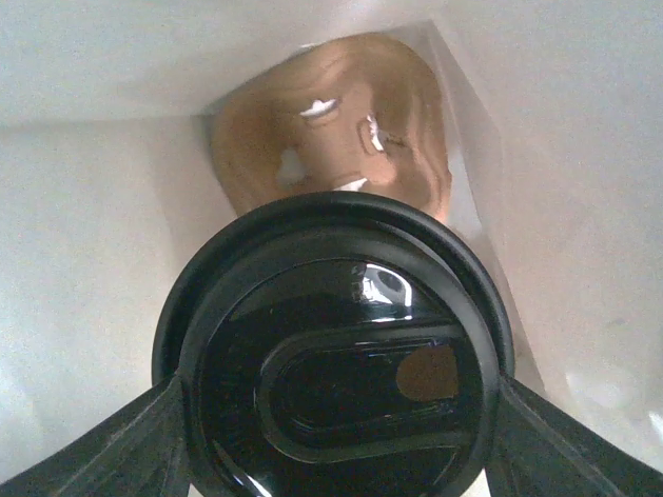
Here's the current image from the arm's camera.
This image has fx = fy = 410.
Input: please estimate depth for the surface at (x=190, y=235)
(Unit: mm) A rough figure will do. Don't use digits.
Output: two hundred sixteen millimetres
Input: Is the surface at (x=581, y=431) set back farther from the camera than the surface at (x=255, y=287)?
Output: no
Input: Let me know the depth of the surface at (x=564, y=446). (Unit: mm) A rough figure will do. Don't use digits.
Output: sixty-six millimetres
